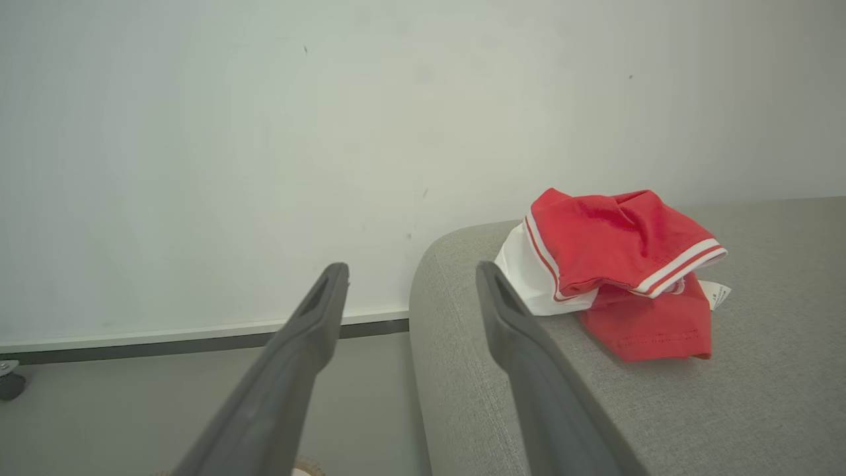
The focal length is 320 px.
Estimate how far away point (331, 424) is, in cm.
58.1
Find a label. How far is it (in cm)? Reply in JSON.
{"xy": [715, 291], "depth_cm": 28.5}
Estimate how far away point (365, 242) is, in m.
0.652
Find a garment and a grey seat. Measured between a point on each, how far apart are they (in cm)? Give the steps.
Garment: at (600, 253), depth: about 25.2 cm
Grey seat: at (738, 414), depth: about 20.9 cm
Offset across the image: about 13.7 cm
Depth offset = 25.2 - 20.9 = 4.3 cm
Straight-line distance = sqrt(offset across the image^2 + depth offset^2) = sqrt(13.7^2 + 4.3^2) = 14.4 cm
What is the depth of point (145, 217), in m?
0.573
